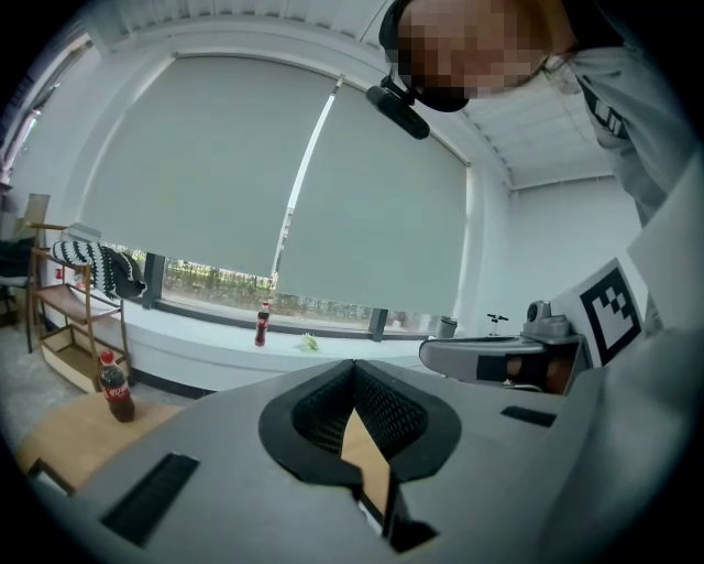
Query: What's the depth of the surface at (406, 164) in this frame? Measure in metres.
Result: ~1.332 metres
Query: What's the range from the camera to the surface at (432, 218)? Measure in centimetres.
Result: ~150.4 centimetres
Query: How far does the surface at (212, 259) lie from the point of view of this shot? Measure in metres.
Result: ~0.826 metres
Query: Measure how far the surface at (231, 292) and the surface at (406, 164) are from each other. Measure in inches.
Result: ~71.5 inches
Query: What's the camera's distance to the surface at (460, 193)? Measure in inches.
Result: ~66.9 inches
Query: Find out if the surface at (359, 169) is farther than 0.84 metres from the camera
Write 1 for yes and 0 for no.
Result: 1
